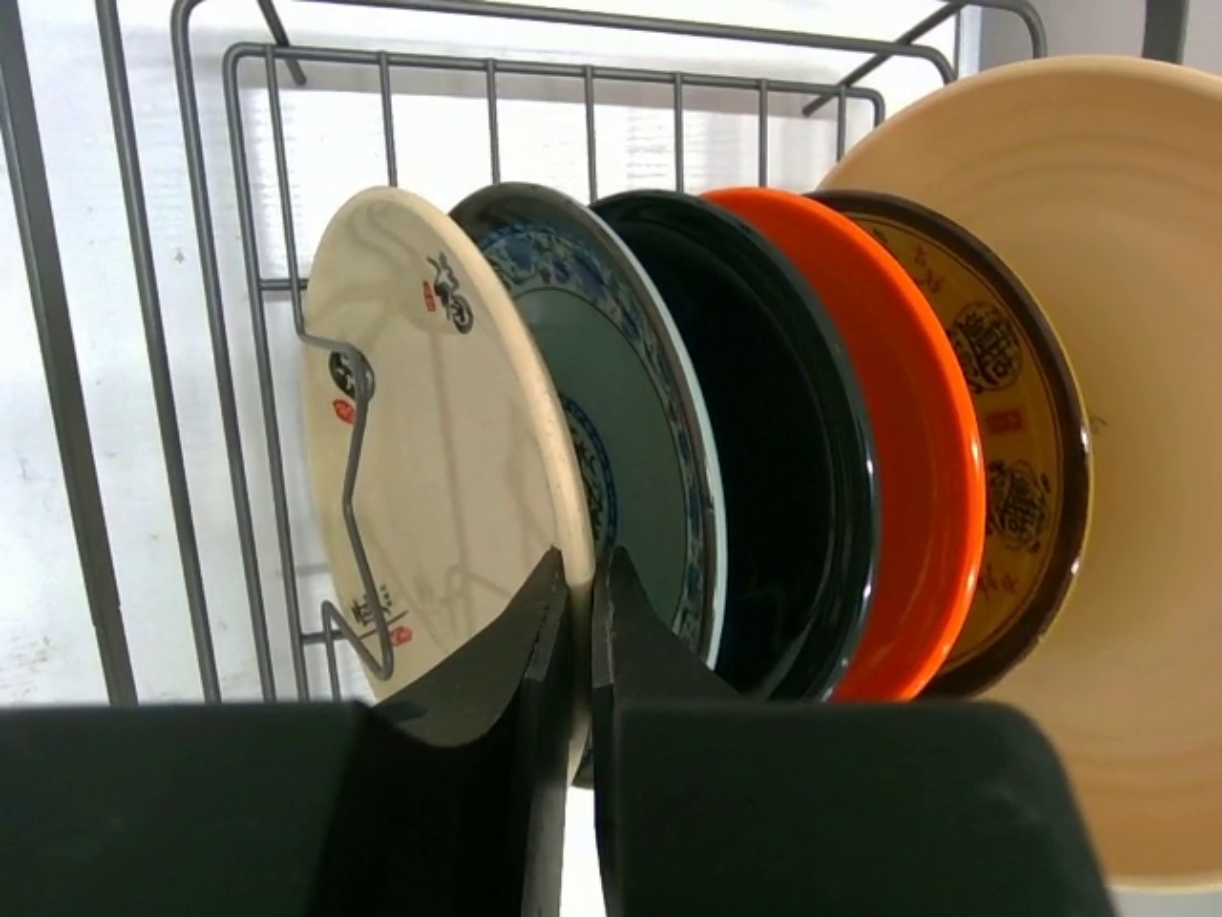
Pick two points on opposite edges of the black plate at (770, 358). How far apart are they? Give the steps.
True size ≈ 11.0 cm
Opposite edges: (701, 200), (830, 688)
Size in pixels = √((830 - 701)² + (688 - 200)²) = 505 px
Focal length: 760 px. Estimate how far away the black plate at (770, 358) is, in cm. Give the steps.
Depth = focal length × true size / size in pixels = 760 × 11.0 / 505 = 16.6 cm
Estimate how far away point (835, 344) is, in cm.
15.1
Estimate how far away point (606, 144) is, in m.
0.26
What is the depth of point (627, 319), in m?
0.16
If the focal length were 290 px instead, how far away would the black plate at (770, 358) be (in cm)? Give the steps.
Depth = focal length × true size / size in pixels = 290 × 11.0 / 505 = 6.3 cm
